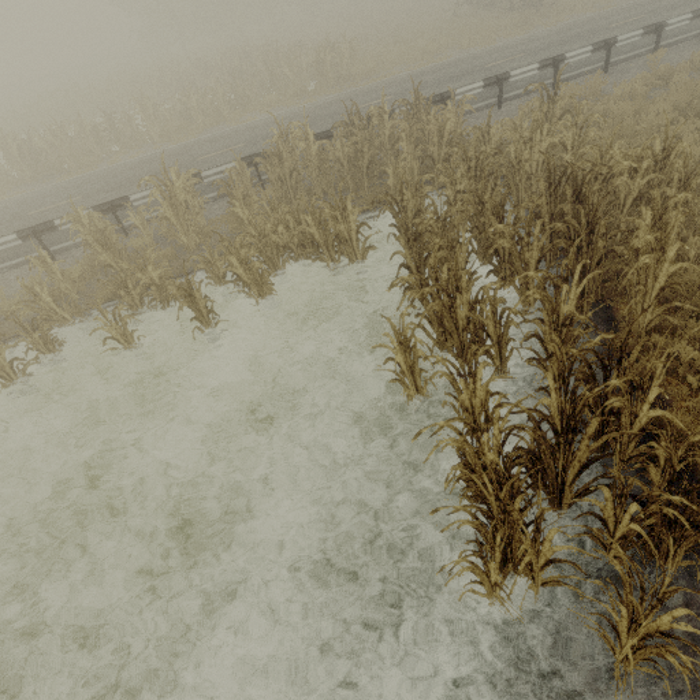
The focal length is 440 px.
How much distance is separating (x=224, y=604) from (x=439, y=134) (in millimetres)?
9828

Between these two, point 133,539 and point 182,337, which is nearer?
point 133,539

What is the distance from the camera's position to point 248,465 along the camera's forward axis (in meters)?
6.59

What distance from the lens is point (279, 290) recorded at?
10.2 meters

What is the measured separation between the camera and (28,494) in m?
7.12

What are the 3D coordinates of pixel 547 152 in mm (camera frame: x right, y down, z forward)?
(3988, -3972, 8900)

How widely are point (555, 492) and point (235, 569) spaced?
3.89 metres

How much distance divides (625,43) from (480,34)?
11273 mm

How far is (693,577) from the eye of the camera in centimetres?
398

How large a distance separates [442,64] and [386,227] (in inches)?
518

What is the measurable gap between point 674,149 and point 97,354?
11.5 m

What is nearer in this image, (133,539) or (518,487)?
(518,487)

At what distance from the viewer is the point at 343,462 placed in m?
6.11

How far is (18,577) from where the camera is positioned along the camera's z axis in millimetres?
6018

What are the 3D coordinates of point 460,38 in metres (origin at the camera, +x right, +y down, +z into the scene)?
(5.93, -16.69, 23.96)

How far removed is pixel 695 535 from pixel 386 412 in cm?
388

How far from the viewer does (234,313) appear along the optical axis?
9.89 metres

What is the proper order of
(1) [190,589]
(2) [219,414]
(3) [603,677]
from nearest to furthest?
(3) [603,677]
(1) [190,589]
(2) [219,414]

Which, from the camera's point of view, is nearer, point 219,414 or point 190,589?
point 190,589

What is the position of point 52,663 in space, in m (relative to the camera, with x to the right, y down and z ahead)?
(-3.50, 3.70, 5.08)

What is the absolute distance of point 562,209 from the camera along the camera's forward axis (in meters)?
7.25

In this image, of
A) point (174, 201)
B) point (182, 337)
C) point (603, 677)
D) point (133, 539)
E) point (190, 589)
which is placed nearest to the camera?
point (603, 677)

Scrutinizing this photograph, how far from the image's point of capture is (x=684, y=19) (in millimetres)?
14913
